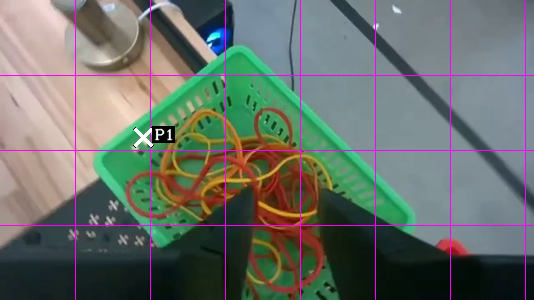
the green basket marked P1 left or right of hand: left
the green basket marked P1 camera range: 162 millimeters
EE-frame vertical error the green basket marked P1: up by 7 millimeters
